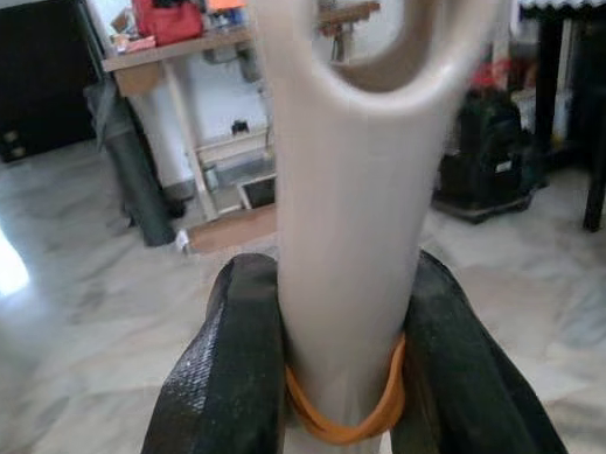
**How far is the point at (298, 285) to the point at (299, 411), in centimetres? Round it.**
Roughly 2 cm in a straight line.

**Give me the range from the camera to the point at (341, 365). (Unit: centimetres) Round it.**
Depth: 7 cm.

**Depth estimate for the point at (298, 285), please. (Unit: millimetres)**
Approximately 67 mm.

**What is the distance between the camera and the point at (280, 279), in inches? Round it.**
Looks like 3 in.

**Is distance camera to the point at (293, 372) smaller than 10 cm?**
Yes

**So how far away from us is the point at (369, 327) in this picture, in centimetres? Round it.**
Looks like 7 cm.

